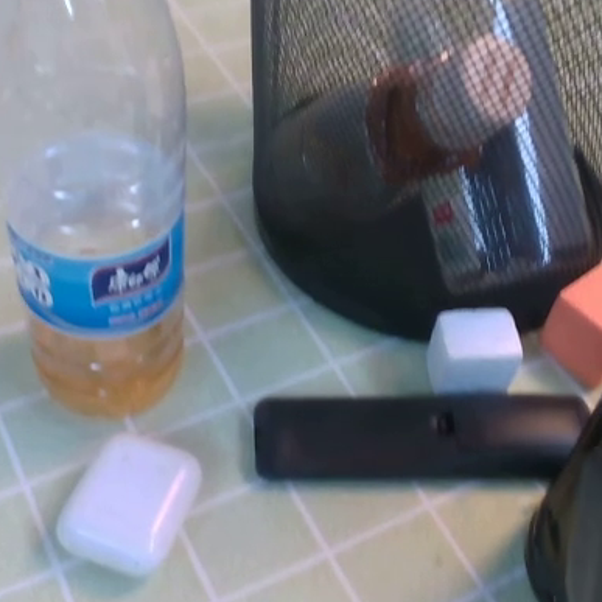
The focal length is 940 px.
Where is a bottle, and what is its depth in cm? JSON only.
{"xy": [83, 84], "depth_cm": 27.5}
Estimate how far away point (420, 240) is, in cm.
41.2
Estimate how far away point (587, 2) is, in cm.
33.9
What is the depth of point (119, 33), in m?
0.27
